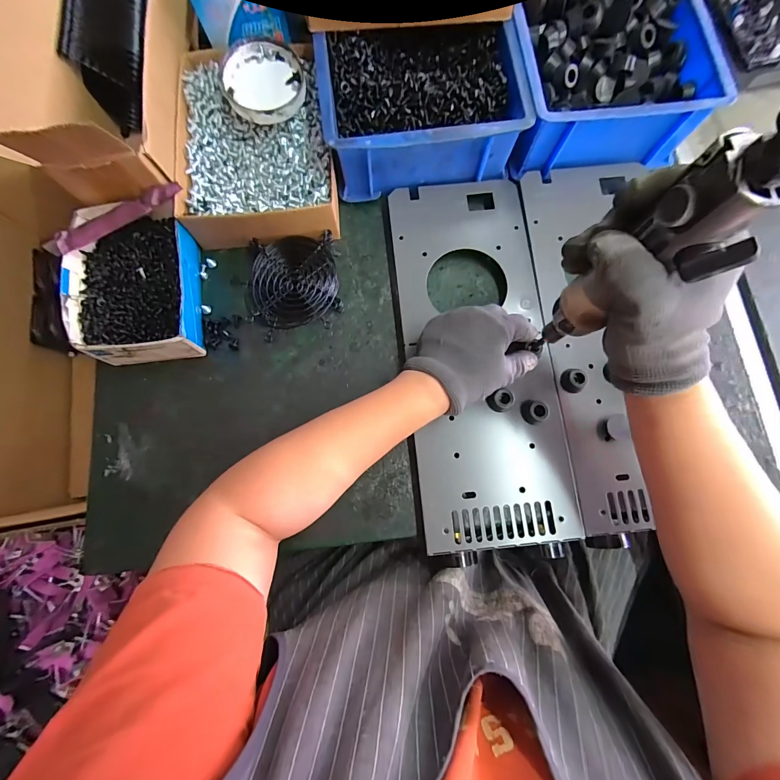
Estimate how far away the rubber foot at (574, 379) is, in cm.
35.0
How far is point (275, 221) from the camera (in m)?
0.36
